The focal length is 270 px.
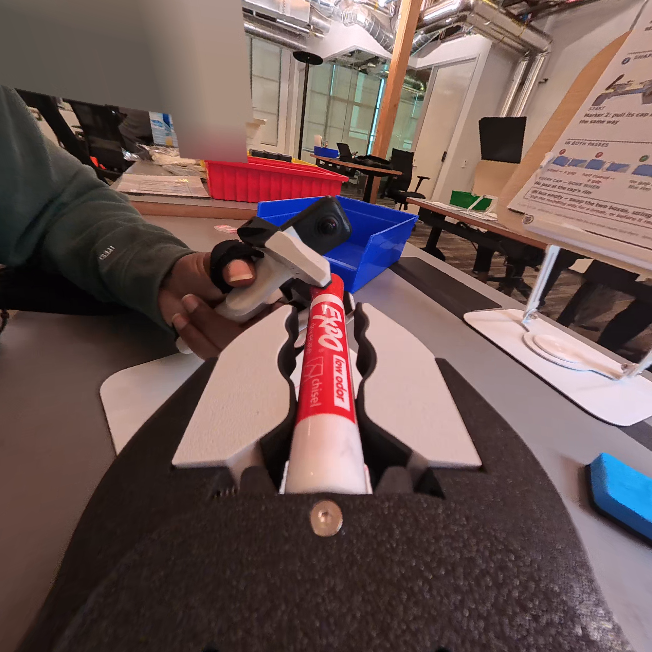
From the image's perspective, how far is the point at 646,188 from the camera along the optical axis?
282 millimetres

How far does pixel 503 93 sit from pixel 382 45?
2.067m

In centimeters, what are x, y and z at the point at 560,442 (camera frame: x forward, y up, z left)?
(25.7, -11.0, -22.0)

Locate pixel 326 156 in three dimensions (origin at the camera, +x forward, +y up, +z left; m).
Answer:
(3.737, 2.322, -0.012)

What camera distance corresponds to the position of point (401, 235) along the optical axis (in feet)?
1.781

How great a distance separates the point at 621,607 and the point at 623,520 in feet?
0.195

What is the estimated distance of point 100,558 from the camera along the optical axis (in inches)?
1.88

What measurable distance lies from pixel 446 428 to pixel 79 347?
0.331 metres

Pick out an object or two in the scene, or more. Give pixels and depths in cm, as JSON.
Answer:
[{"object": "red bin", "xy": [268, 183], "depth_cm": 78.9}, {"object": "blue eraser", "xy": [624, 494], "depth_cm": 19.9}, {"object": "red marker", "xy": [326, 381], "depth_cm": 7.8}, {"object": "white stand", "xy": [564, 352], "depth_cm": 38.0}]

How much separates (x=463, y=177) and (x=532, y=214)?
554.3 centimetres

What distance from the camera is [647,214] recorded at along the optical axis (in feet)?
0.906

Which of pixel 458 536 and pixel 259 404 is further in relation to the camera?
pixel 259 404

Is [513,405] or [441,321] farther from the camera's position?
[441,321]

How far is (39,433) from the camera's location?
7.51 inches

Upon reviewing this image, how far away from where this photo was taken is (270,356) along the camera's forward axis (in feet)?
0.308

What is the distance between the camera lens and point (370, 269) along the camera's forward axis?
1.564 ft

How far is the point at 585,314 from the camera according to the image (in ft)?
6.001

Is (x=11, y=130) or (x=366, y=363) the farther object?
(x=11, y=130)
